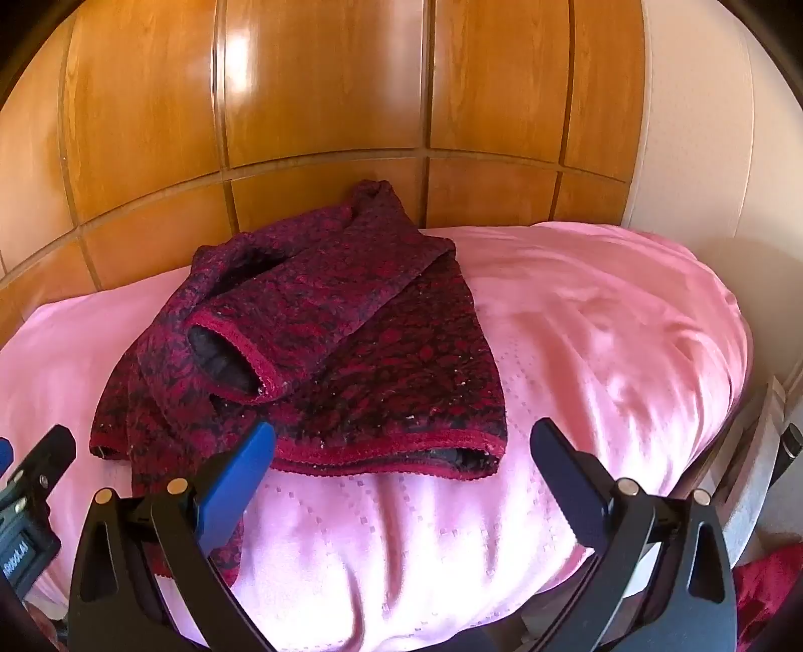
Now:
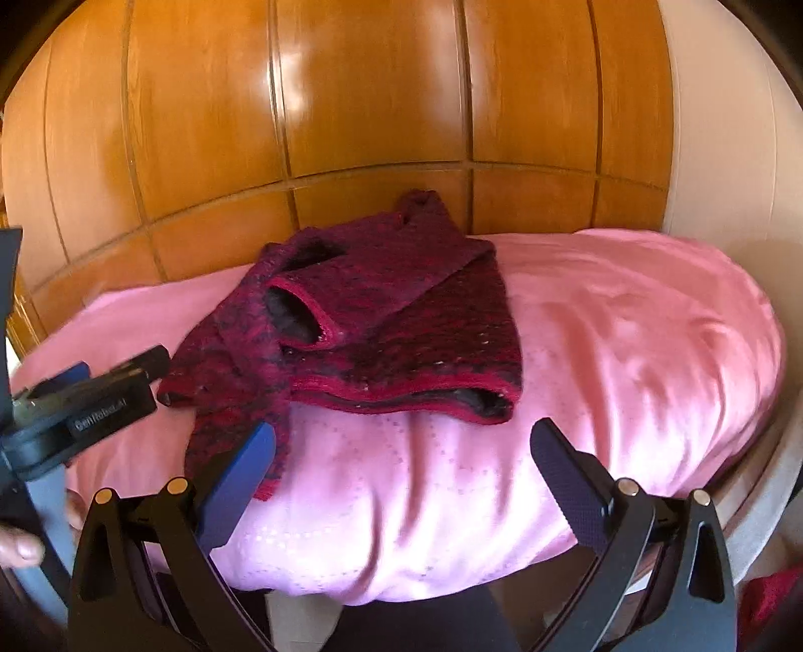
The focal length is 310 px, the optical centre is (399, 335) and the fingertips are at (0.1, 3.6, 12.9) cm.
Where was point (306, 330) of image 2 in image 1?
[242, 376]
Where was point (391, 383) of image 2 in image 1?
[352, 441]
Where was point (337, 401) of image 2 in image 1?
[289, 464]
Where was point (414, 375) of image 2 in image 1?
[380, 432]
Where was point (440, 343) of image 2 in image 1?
[408, 385]
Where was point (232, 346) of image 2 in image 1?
[158, 399]
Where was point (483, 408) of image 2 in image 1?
[462, 461]
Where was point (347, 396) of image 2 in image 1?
[300, 460]
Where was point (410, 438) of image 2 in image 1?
[380, 502]
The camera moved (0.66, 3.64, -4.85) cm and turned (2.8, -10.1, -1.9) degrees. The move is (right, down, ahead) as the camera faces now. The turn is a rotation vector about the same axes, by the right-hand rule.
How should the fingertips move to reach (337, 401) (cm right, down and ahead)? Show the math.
Same point in image 1: (289, 464)
Lens distortion: too large to triangulate
Estimated depth ~ 22.7 cm
Right of the camera ~ -4.7 cm
Down from the camera ~ 5.0 cm
From the fingertips = (right, down, depth) - fingertips = (-4.7, 5.0, 22.7) - (0.1, 3.6, 12.9) = (-4.8, 1.4, 9.8) cm
Between the fingers? no
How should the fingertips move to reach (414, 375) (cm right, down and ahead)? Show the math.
Same point in image 1: (380, 432)
Lens distortion: small
Without the rotation = (380, 432) rotated by (-2.8, 10.1, 1.9) degrees = (431, 450)
Disparity in y = 450 - 375 = 75 px
Pixels from centre = 450 - 335 = 115 px
Depth = (focal length * move down - pixels from centre * move ahead) / disparity = (310 * 3.64 - 115 * (-4.85)) / 75 = (1128.4 - (-557.75)) / 75 = 1686.15 / 75 = 22.5 cm
Right of the camera = (x - centre x) * depth / focal length = (414 - 399) * 22.5 / 310 = 1.1 cm
Down from the camera = (y - centre y) * depth / focal length = (375 - 335) * 22.5 / 310 = 2.9 cm
From the fingertips = (right, down, depth) - fingertips = (1.1, 2.9, 22.5) - (0.1, 3.6, 12.9) = (1.0, -0.7, 9.6) cm
Between the fingers? no
